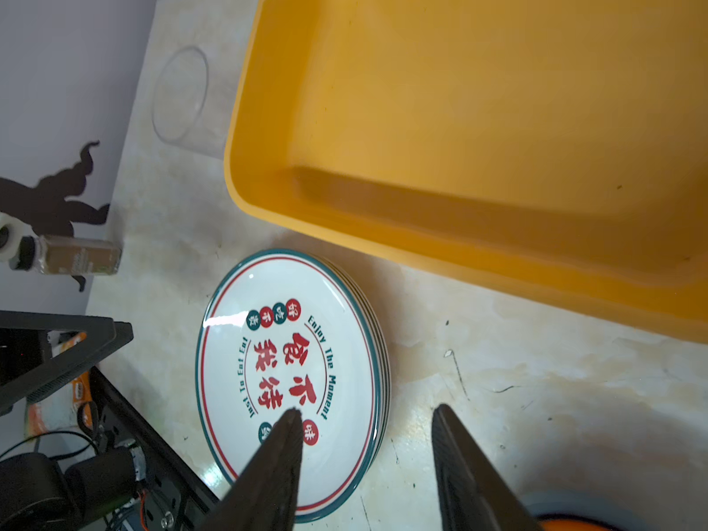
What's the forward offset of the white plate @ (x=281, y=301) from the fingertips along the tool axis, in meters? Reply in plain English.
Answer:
The forward offset of the white plate @ (x=281, y=301) from the gripper's fingertips along the gripper's axis is 0.173 m.
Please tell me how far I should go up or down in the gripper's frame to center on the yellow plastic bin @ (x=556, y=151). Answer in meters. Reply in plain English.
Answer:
The gripper's vertical error to the yellow plastic bin @ (x=556, y=151), expressed in its own frame, is 0.054 m up.
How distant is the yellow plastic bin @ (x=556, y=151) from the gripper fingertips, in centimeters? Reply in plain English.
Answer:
The yellow plastic bin @ (x=556, y=151) sits 20.2 cm from the gripper's fingertips.
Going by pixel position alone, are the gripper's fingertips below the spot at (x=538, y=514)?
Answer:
No.
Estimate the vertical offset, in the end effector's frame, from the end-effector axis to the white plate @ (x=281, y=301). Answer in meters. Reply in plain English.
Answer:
The TCP, moving up or down in the end effector's frame to center on the white plate @ (x=281, y=301), needs to go 0.079 m down.
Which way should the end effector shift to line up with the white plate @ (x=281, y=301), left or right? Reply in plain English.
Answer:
In this image, the white plate @ (x=281, y=301) sits on the gripper's left.
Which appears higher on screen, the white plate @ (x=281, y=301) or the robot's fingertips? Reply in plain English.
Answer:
The white plate @ (x=281, y=301) is higher in the 2D image.
